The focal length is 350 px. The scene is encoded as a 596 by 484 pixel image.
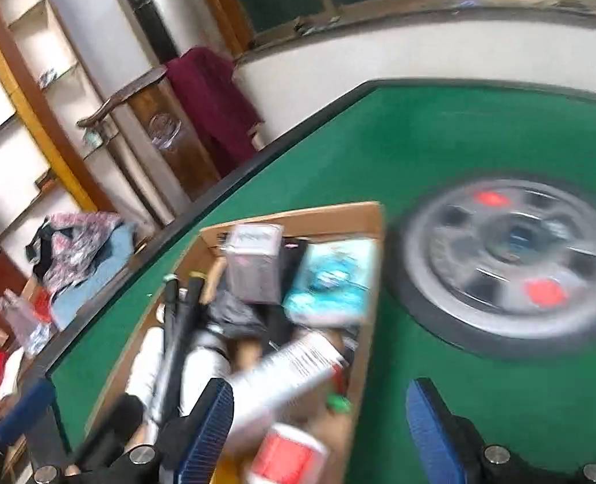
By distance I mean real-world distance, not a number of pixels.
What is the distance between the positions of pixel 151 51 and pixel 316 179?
1546 millimetres

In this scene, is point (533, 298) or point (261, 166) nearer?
point (533, 298)

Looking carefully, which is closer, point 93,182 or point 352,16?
point 352,16

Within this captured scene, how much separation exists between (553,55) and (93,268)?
6.403ft

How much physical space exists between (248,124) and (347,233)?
3.035 ft

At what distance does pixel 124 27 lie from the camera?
1443 mm

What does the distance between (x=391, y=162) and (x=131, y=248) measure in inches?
53.71

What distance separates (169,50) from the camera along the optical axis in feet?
4.794

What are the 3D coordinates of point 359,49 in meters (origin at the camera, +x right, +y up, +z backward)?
(0.238, 0.815, -1.326)

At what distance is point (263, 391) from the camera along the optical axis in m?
0.173

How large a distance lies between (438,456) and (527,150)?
1.275ft

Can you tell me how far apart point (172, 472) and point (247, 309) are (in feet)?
0.602

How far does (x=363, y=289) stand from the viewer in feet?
0.738

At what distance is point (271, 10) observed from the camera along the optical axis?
1578mm

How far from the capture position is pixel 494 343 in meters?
0.192

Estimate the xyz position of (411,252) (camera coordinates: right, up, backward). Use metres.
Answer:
(0.092, -0.007, -0.282)

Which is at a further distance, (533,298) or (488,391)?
(533,298)

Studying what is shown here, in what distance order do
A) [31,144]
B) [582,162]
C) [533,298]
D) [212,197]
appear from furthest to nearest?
[31,144]
[212,197]
[582,162]
[533,298]

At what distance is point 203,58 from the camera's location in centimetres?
99.2

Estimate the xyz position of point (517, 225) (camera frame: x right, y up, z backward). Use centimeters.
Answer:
(18.2, 2.0, -25.9)

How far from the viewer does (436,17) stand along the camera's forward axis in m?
1.024

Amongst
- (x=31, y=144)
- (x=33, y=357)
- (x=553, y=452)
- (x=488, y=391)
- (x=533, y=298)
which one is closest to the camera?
(x=553, y=452)

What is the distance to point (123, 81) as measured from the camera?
5.156ft
